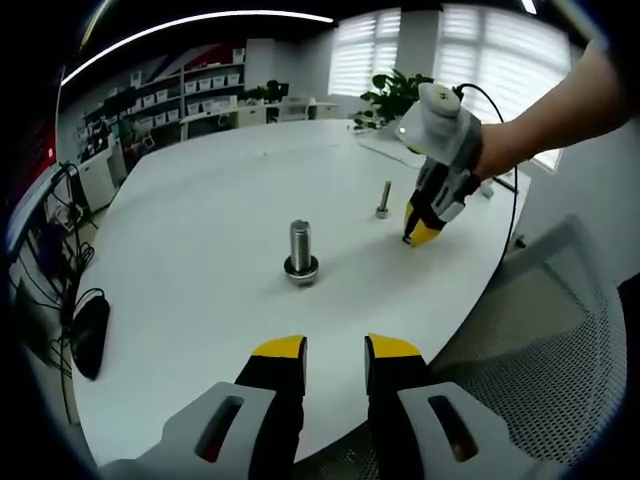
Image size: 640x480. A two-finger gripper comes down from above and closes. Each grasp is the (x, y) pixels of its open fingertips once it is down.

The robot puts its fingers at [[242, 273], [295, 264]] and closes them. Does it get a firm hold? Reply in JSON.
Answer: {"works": false, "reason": "finger_hits_object"}

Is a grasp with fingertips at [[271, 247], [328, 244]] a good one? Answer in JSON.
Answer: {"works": true}

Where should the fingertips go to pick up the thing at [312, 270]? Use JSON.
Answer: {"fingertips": [[267, 254], [333, 250]]}

